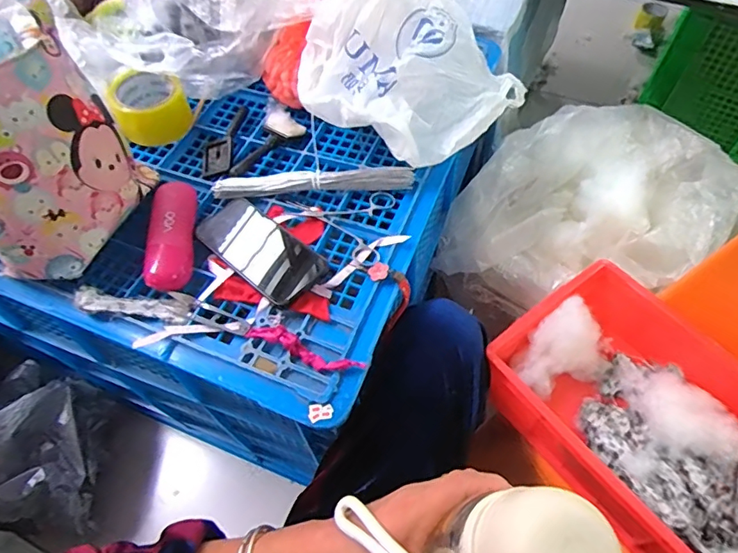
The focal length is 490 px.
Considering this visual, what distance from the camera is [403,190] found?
24.45 inches

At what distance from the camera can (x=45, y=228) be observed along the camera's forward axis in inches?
19.71

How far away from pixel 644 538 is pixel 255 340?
48.2cm

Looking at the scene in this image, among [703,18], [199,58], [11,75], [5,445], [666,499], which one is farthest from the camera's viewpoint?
[703,18]

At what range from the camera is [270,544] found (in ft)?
1.242

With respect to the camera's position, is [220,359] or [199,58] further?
[199,58]

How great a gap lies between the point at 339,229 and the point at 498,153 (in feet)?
0.918

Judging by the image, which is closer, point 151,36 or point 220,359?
point 220,359

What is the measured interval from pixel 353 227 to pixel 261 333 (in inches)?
6.94

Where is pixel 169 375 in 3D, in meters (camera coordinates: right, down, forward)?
(-0.257, 0.127, 0.631)

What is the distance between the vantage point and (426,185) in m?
0.620

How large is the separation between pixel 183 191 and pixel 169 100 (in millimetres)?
155

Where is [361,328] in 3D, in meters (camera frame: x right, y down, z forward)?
(-0.008, 0.056, 0.522)

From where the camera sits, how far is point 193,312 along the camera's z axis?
53.2 centimetres

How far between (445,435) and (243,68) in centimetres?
54.3

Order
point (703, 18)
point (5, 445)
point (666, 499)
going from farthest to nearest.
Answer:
point (703, 18), point (5, 445), point (666, 499)

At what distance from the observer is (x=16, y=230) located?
491mm

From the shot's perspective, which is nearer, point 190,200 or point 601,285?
point 190,200

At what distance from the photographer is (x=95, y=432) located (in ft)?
2.814

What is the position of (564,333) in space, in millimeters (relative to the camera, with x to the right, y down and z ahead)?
(248, 73, 624)

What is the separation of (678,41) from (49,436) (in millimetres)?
1445

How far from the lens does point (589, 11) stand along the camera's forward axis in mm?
1446

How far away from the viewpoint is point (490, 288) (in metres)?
0.764
